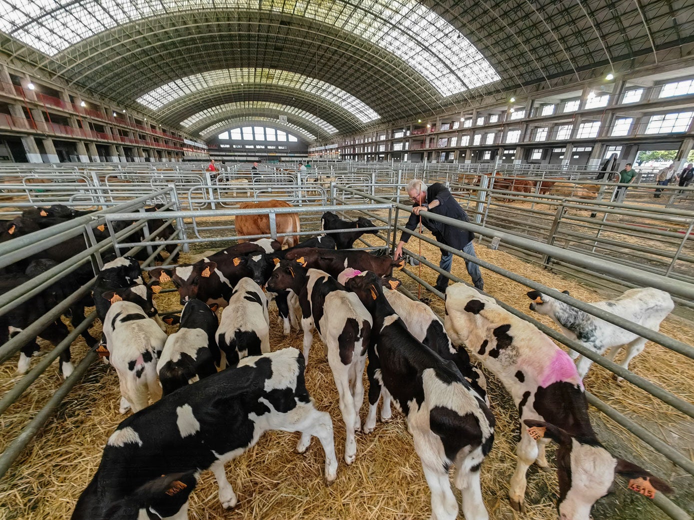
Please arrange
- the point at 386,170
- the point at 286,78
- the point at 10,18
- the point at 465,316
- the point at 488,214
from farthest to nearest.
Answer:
the point at 286,78 → the point at 10,18 → the point at 386,170 → the point at 488,214 → the point at 465,316

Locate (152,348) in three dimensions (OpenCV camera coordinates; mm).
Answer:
(-1563, 713, 2197)

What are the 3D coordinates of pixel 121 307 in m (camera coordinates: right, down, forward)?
(-2.14, 0.45, 2.59)

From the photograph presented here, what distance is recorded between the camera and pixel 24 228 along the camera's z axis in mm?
4598

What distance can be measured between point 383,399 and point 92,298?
357cm

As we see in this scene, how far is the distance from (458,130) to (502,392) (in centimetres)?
4189

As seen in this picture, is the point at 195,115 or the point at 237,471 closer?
the point at 237,471

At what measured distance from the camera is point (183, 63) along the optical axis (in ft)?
124

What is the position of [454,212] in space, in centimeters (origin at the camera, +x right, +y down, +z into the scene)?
(164, -73, 418)

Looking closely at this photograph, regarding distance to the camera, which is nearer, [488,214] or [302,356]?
[302,356]

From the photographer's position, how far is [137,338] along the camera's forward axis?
2197mm

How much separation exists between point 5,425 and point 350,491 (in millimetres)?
2872

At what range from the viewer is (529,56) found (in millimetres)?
27500

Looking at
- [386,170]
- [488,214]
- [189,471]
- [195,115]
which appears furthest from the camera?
[195,115]

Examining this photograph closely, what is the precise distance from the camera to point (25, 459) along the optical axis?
2.01 meters

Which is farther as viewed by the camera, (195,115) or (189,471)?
(195,115)

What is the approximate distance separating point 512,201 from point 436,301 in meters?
12.9

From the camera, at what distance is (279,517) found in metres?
1.77

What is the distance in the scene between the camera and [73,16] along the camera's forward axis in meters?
24.7

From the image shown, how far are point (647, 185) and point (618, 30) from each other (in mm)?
27684

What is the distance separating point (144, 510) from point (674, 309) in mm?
7378

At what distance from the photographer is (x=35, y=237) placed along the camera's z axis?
2.06 metres

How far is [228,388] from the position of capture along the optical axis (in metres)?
1.77
